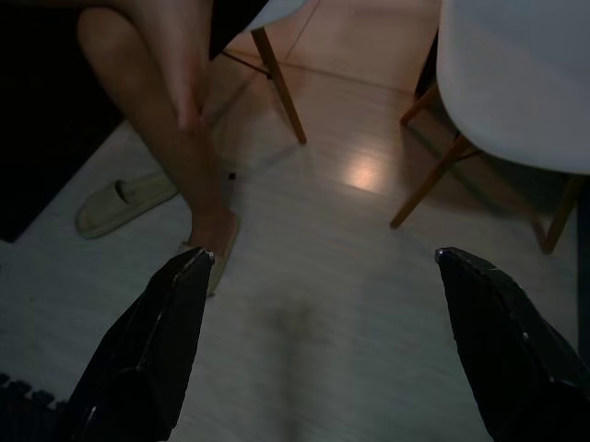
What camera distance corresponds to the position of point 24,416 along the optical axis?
729 mm

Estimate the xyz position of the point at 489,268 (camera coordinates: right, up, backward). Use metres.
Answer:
(0.046, -0.012, -0.090)

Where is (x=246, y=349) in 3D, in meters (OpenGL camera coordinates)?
(-0.109, -0.276, -0.795)

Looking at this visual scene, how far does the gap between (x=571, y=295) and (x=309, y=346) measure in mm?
598

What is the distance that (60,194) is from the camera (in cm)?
96.3

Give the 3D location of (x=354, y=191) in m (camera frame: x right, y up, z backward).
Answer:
(0.145, 0.074, -0.972)

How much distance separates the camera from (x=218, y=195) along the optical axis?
2.551 feet

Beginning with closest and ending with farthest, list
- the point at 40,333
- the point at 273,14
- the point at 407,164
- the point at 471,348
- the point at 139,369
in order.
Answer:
the point at 139,369
the point at 471,348
the point at 273,14
the point at 40,333
the point at 407,164

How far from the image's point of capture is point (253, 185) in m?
0.982

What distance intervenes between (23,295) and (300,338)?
2.081 feet

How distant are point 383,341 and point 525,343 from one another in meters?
0.792

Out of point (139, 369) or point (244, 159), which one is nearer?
point (139, 369)

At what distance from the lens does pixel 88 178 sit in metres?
0.989

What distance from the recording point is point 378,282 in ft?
2.843

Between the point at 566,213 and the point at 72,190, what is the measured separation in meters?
1.178

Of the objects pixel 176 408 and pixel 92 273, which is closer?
pixel 176 408

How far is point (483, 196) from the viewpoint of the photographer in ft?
3.173

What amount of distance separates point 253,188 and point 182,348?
90.2cm

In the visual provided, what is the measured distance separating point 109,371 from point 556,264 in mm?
1032

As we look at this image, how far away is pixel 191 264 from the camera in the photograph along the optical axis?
9.5 cm

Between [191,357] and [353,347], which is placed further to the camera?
[353,347]

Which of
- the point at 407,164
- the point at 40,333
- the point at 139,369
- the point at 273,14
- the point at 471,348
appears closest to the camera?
the point at 139,369

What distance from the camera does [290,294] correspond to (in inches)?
33.52
